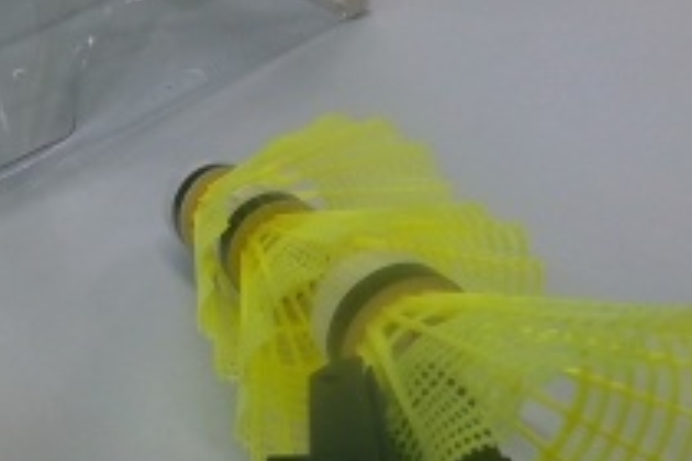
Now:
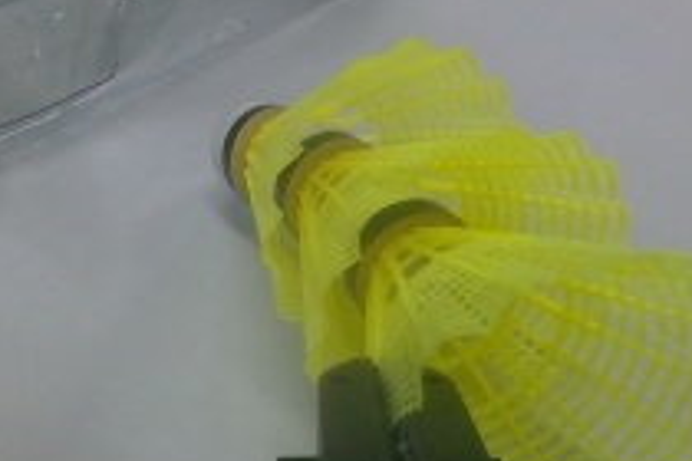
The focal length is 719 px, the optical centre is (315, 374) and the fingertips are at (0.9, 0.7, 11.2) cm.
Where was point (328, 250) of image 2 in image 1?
[261, 312]
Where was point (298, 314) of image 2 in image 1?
[235, 374]
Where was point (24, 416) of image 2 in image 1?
out of view
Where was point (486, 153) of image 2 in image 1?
[414, 214]
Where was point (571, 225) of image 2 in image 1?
[495, 283]
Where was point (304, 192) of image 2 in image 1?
[245, 254]
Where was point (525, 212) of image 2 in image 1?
[455, 268]
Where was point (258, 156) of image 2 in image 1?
[204, 216]
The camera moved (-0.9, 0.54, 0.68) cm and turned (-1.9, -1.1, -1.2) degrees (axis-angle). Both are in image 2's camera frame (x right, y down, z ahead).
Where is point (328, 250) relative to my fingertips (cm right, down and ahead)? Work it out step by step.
Same point in image 1: (261, 312)
Lens distortion: small
Without the rotation = (261, 312) rotated by (1.9, 1.1, 1.2) degrees = (276, 287)
Shift in x = 276 - 328 = -52 px
Pixels from centre = 276 - 315 = -39 px
Depth = (focal length * move right - pixels from centre * move ahead) / shift = (719 * (-0.9) - (-39) * 0.68) / (-52) = (-647.1 - (-26.52)) / (-52) = -620.58 / (-52) = 11.9 cm
Right of the camera = (x - centre x) * depth / focal length = (328 - 315) * 11.9 / 719 = 0.2 cm
Down from the camera = (y - centre y) * depth / focal length = (250 - 374) * 11.9 / 719 = -2.1 cm
From the fingertips = (right, down, depth) - fingertips = (0.2, -2.1, 11.9) - (0.9, 0.7, 11.2) = (-0.7, -2.8, 0.7) cm
Between the fingers? no
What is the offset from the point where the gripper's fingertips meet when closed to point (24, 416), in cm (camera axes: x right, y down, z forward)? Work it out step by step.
Same point in image 1: out of view, so can't triangulate
Depth by eye ~ 16.5 cm
Right of the camera = (x - centre x) * depth / focal length = (24 - 315) * 16.5 / 719 = -6.7 cm
Down from the camera = (y - centre y) * depth / focal length = (416 - 374) * 16.5 / 719 = 1.0 cm
From the fingertips = (right, down, depth) - fingertips = (-6.7, 1.0, 16.5) - (0.9, 0.7, 11.2) = (-7.6, 0.3, 5.3) cm
Between the fingers? no
